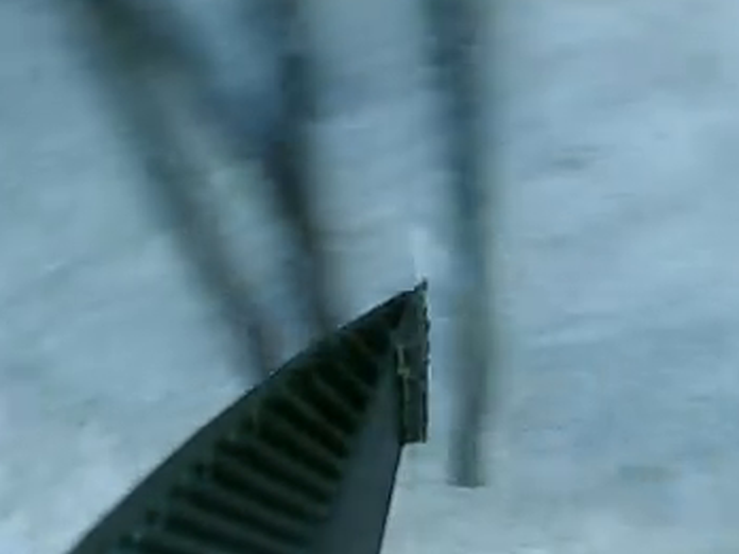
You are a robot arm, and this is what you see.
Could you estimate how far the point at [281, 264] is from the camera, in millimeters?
~181 millimeters

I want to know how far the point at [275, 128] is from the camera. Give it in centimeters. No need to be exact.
~17 centimeters

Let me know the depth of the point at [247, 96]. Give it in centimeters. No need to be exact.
~17 centimeters

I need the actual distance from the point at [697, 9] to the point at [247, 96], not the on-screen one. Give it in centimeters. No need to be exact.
~8 centimeters

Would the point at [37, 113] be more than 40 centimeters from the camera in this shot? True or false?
false

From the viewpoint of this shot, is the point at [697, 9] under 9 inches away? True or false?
true

